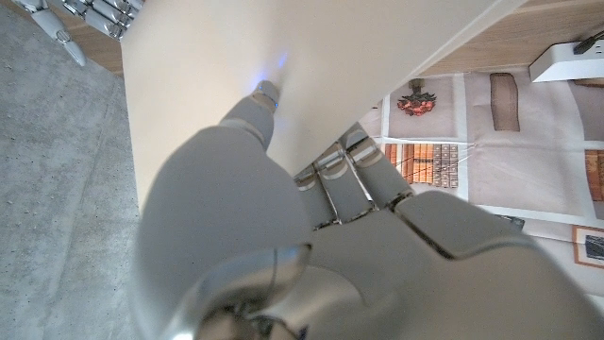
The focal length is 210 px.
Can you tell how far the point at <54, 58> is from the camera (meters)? 0.655 meters.
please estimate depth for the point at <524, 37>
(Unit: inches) 18.5 inches.
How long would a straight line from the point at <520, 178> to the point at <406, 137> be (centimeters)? 25.8 centimeters.
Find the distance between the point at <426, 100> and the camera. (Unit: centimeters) 59.7 centimeters.
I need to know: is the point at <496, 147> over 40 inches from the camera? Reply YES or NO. NO.
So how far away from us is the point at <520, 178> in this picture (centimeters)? 49.0 centimeters.
